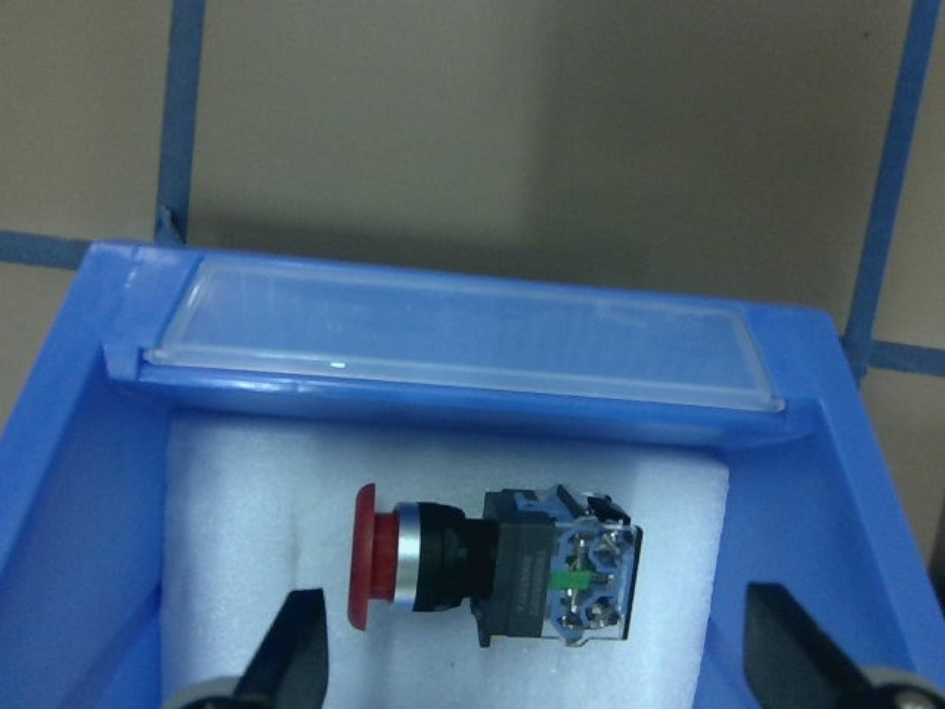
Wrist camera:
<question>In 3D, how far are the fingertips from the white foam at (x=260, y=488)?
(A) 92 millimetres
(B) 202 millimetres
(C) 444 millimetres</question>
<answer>A</answer>
